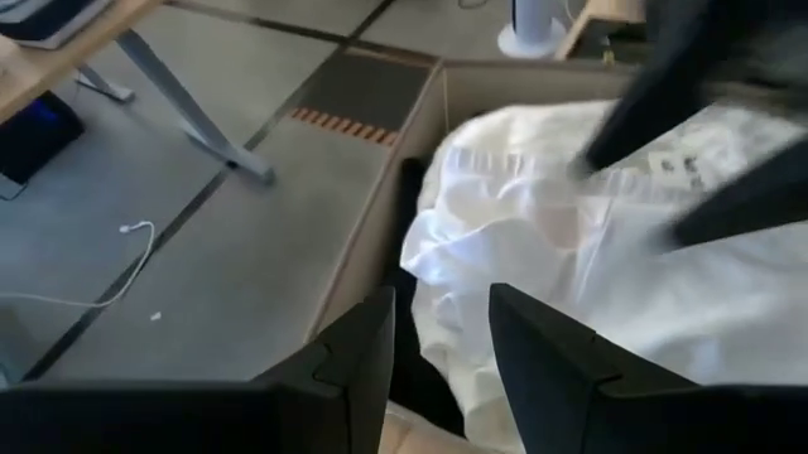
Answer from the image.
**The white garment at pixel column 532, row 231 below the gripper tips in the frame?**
No.

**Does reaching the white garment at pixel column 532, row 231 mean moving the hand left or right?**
Right.

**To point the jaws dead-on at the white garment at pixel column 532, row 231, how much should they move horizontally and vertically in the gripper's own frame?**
Right 0.065 m / down 0.029 m.

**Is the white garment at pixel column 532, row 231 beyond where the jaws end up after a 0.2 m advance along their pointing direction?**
No.

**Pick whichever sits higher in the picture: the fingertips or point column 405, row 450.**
The fingertips.

